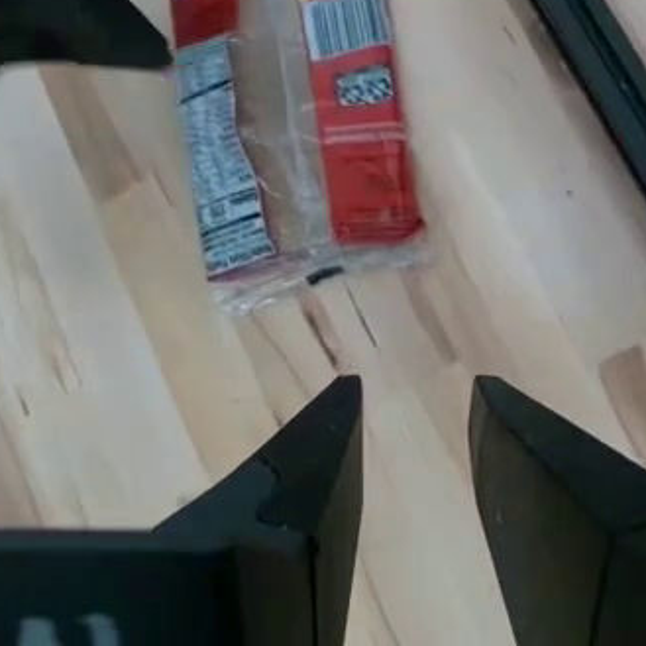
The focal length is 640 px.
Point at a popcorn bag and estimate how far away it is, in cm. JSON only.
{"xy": [291, 99], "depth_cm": 28.2}
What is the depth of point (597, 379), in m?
0.25
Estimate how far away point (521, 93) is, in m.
0.27
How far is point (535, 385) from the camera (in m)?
0.26
